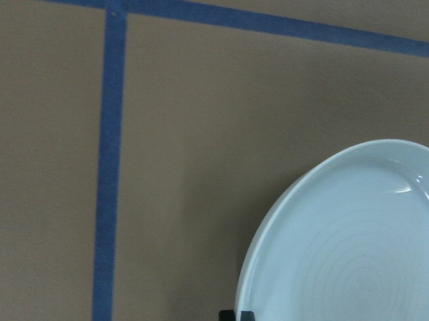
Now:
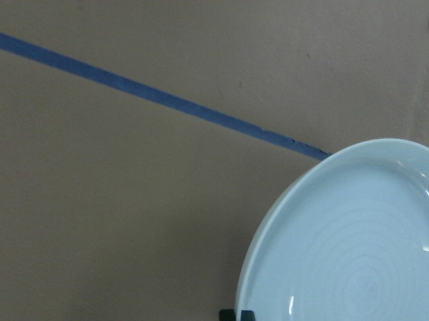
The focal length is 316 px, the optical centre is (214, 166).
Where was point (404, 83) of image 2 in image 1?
out of view
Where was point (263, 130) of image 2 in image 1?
out of view
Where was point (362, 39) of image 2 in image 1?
out of view
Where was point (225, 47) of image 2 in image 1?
out of view
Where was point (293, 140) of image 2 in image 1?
out of view
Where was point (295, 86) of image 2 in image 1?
out of view
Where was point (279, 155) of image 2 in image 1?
out of view
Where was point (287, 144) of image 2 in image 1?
out of view
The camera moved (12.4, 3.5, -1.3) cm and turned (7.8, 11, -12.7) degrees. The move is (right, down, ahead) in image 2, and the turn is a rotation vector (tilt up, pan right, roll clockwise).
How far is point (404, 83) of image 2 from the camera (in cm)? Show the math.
Same point in image 1: out of view, so can't triangulate
Depth ≈ 32.2 cm
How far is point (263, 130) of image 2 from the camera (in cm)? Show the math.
Same point in image 1: out of view, so can't triangulate
Depth ≈ 26.2 cm
